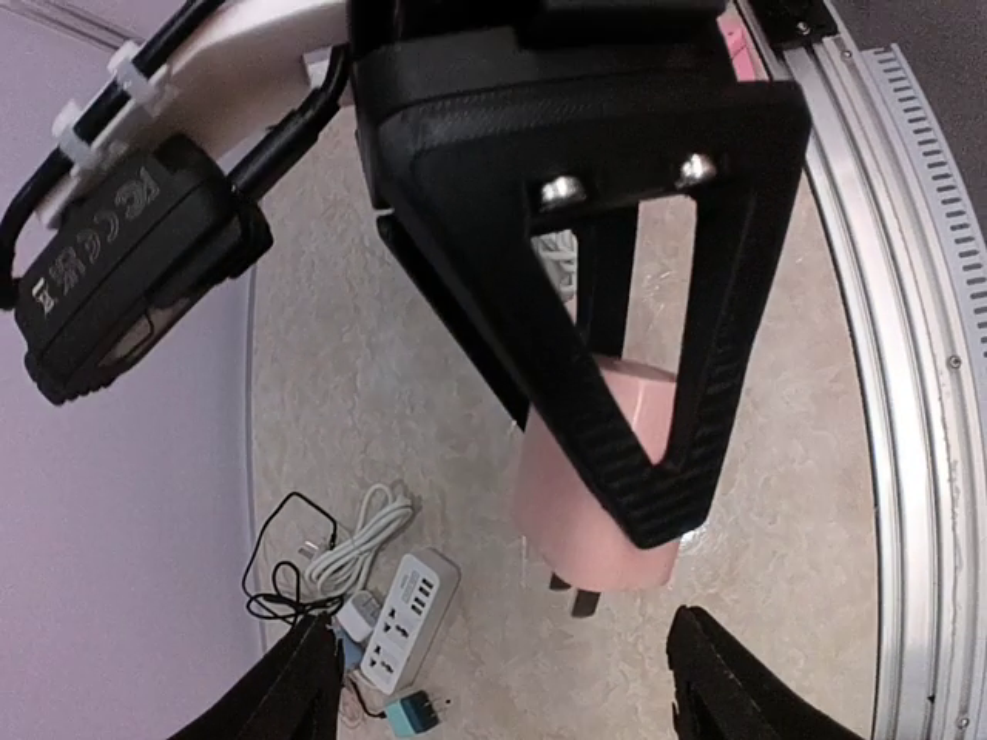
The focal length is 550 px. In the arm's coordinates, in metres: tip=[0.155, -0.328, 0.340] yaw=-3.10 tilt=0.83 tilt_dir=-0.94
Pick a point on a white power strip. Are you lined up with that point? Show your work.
White power strip: pixel (426, 581)
Spot straight below the gripper: (733, 510)
Error right in the picture ≈ -0.267 m
Error up in the picture ≈ -0.061 m
Picture right, in the arm's axes = (cos(yaw), sin(yaw)) = (cos(-3.10), sin(-3.10)) = (-0.999, -0.042)
Picture up, in the arm's axes = (-sin(yaw), cos(yaw)) = (0.042, -0.999)
Move = error right × picture right + error up × picture up = -0.267 × (-0.999, -0.042) + (-0.061) × (0.042, -0.999) = (0.264, 0.072) m
Goal = tip + move = (0.155, -0.328) + (0.264, 0.072) = (0.419, -0.256) m
Distance to move = √(0.264² + 0.072²) = 0.274 m
Lined up (within 0.02 m)? 0.274 ≥ 0.02, so no
